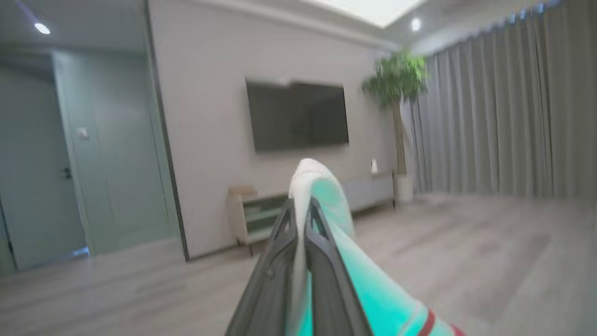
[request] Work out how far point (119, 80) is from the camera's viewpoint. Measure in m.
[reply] around 2.65 m
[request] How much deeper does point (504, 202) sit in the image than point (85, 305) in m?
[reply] around 0.96 m
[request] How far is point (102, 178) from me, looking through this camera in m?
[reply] around 2.59 m
